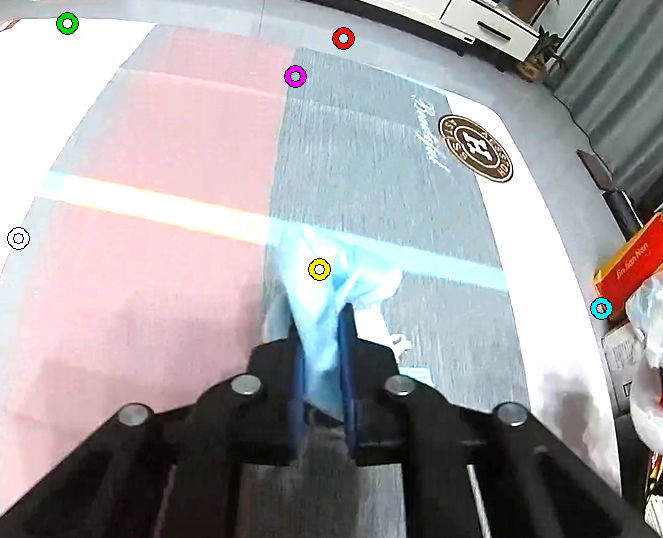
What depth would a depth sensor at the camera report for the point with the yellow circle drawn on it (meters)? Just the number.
0.103
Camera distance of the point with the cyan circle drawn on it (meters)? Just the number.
0.958
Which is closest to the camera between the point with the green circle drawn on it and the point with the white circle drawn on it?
point with the white circle drawn on it
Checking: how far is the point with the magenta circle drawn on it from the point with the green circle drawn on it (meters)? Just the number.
0.215
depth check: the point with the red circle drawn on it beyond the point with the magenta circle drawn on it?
Yes.
